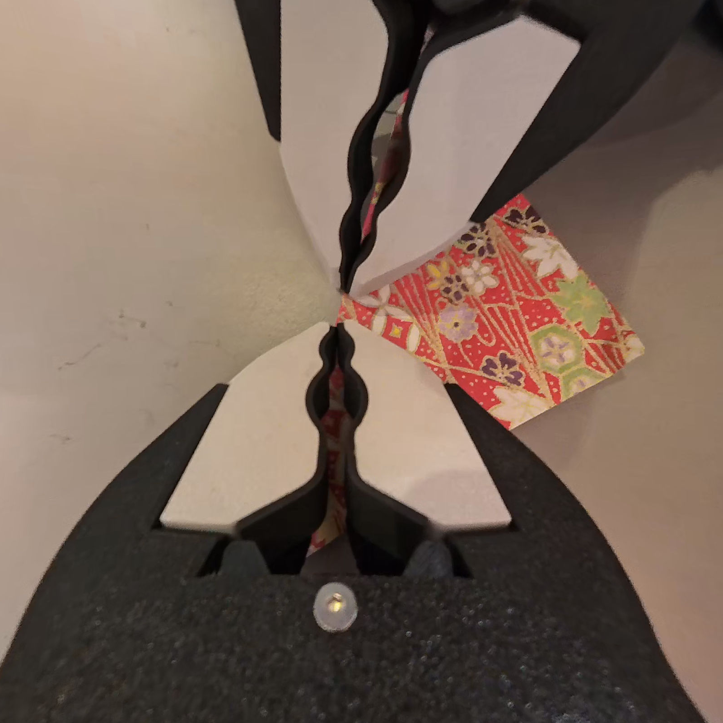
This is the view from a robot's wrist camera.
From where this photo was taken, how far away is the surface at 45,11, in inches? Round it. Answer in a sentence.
The distance between the lens and the surface at 45,11 is 7 inches.
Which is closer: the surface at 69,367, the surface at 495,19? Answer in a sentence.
Checking the surface at 69,367 against the surface at 495,19, the one with less depth is the surface at 495,19.
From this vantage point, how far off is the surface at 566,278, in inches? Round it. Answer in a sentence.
The scene depth at the surface at 566,278 is 6 inches.
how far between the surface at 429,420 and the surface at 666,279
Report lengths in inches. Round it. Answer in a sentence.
The estimated distance from the surface at 666,279 to the surface at 429,420 is 5 inches.
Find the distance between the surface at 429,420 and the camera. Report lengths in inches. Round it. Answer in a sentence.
In camera coordinates, the surface at 429,420 has a depth of 3 inches.
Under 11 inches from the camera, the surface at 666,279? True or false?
true
